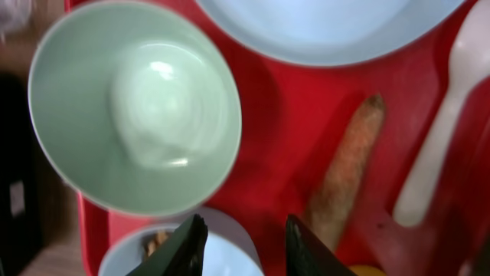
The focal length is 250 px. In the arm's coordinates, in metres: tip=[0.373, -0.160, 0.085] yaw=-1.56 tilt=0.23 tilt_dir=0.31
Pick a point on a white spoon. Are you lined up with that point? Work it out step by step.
White spoon: at (470, 52)
Spot straight below the gripper: (252, 155)
Error right in the image ~ 0.133 m
Error up in the image ~ 0.073 m
Image right, in the arm's axes = (cos(yaw), sin(yaw)) = (cos(-1.56), sin(-1.56)) = (0.011, -1.000)
Image up, in the arm's axes = (-sin(yaw), cos(yaw)) = (1.000, 0.011)
Move = error right * image right + error up * image up = 0.133 * (0.011, -1.000) + 0.073 * (1.000, 0.011) = (0.074, -0.132) m
Goal = tip + move = (0.373, -0.160) + (0.074, -0.132) = (0.447, -0.292) m
Length of the move = sqrt(0.074**2 + (-0.132)**2) = 0.151 m
Lined up (within 0.02 m)? 0.151 >= 0.02, so no
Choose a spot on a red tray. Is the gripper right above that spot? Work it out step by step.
Red tray: at (302, 100)
Spot straight below the gripper: (252, 155)
Error right in the image ~ 0.033 m
Error up in the image ~ 0.041 m
Image right, in the arm's axes = (cos(yaw), sin(yaw)) = (cos(-1.56), sin(-1.56)) = (0.011, -1.000)
Image up, in the arm's axes = (-sin(yaw), cos(yaw)) = (1.000, 0.011)
Move = error right * image right + error up * image up = 0.033 * (0.011, -1.000) + 0.041 * (1.000, 0.011) = (0.041, -0.033) m
Goal = tip + move = (0.373, -0.160) + (0.041, -0.033) = (0.414, -0.193) m
Length of the move = sqrt(0.041**2 + (-0.033)**2) = 0.053 m
Lined up (within 0.02 m)? 0.053 >= 0.02, so no
